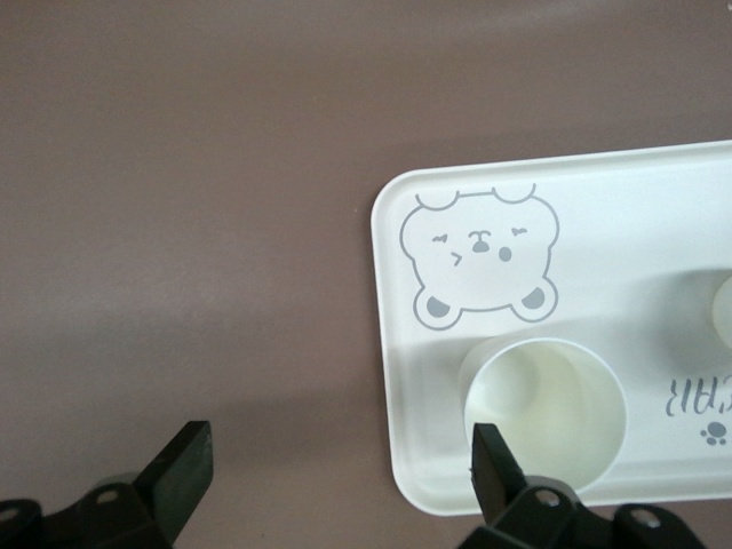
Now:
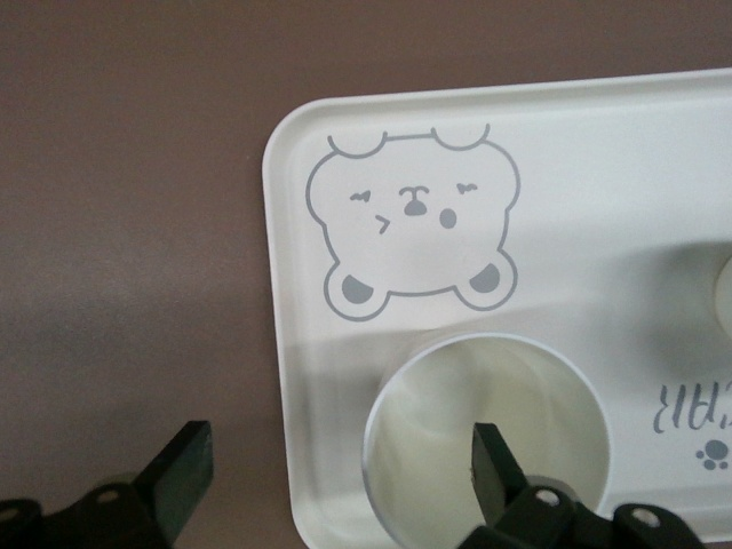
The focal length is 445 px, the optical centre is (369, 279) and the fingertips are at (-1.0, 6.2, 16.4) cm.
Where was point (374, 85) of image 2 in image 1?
[449, 156]
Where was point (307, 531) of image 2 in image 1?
[403, 486]
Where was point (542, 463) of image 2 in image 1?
[579, 437]
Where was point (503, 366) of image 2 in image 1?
[550, 364]
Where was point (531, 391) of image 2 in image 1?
[572, 383]
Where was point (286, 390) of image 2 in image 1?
[388, 381]
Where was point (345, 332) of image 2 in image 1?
[430, 338]
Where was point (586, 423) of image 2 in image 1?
[612, 408]
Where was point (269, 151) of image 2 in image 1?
[376, 207]
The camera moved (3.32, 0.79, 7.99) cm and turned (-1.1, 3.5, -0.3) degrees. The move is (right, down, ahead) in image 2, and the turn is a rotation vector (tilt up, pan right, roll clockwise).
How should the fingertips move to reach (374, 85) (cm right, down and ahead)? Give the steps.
In image 1: (449, 156)
Lens distortion: small
Without the rotation = (449, 156) rotated by (1.1, -3.5, 0.3) degrees = (422, 148)
Disparity in y = 148 − 85 = 63 px
Pixels from centre = 148 − 279 = -131 px
Depth = (focal length × move down − pixels from centre × move ahead) / disparity = (445 × 0.79 − (-131) × 7.99) / 63 = (351.55 − (-1046.69)) / 63 = 1398.24 / 63 = 22.2 cm
Right of the camera = (x − centre x) × depth / focal length = (374 − 369) × 22.2 / 445 = 0.2 cm
Down from the camera = (y − centre y) × depth / focal length = (85 − 279) × 22.2 / 445 = -9.7 cm
From the fingertips = (right, down, depth) − fingertips = (0.2, -9.7, 22.2) − (-1.0, 6.2, 16.4) = (1.2, -15.9, 5.8) cm
Between the fingers? no
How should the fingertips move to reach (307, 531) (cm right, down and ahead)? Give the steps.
In image 1: (403, 486)
Lens distortion: small
Without the rotation = (403, 486) rotated by (1.1, -3.5, 0.3) degrees = (375, 475)
Disparity in x = 375 − 307 = 68 px
Pixels from centre = 375 − 369 = 6 px
Depth = (focal length × move right − pixels from centre × move ahead) / disparity = (445 × 3.32 − 6 × 7.99) / 68 = (1477.4 − 47.94) / 68 = 1429.46 / 68 = 21.0 cm
Right of the camera = (x − centre x) × depth / focal length = (307 − 369) × 21.0 / 445 = -2.9 cm
Down from the camera = (y − centre y) × depth / focal length = (531 − 279) × 21.0 / 445 = 11.9 cm
From the fingertips = (right, down, depth) − fingertips = (-2.9, 11.9, 21.0) − (-1.0, 6.2, 16.4) = (-1.9, 5.7, 4.6) cm
Between the fingers? no
